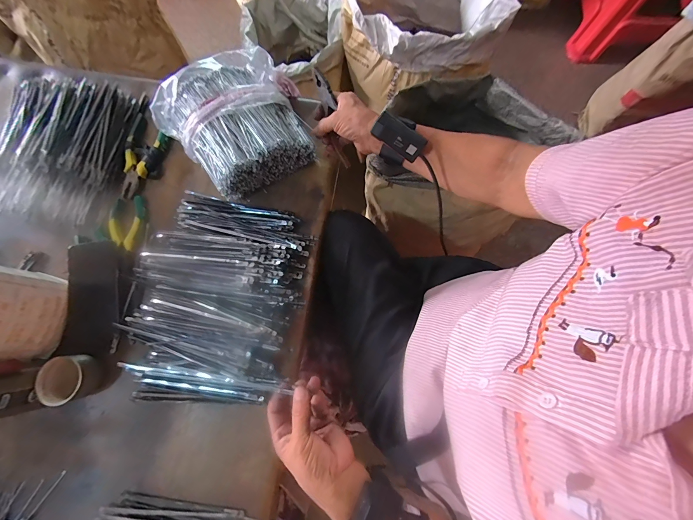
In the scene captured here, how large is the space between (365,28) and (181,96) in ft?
1.448

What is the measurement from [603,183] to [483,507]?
27.1 centimetres

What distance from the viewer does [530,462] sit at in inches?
8.11

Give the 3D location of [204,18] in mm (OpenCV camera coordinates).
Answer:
(-688, -1167, 1449)

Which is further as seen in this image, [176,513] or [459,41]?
[459,41]

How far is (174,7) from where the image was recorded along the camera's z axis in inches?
56.71

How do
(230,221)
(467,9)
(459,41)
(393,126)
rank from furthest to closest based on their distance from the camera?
(467,9)
(459,41)
(230,221)
(393,126)

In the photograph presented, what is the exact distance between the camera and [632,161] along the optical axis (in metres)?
0.222

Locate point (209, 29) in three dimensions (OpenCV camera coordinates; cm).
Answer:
(-65.0, -108.9, 141.8)

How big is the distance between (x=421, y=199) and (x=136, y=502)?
0.713m

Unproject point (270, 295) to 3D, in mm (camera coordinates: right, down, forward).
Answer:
(-113, 52, 444)

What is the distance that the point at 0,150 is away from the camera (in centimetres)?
50.2

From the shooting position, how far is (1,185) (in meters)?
0.499

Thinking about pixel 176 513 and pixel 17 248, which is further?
pixel 17 248

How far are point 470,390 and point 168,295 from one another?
427 millimetres

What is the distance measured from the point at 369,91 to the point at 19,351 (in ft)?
2.806

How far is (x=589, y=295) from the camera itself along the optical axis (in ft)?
0.697

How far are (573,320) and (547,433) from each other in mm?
79

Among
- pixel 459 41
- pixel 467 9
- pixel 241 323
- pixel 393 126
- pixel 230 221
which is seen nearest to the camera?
pixel 393 126

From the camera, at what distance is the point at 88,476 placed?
42.7cm

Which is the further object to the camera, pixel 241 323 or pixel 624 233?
pixel 241 323

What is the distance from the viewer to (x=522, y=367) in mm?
236

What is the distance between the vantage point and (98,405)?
0.450 metres
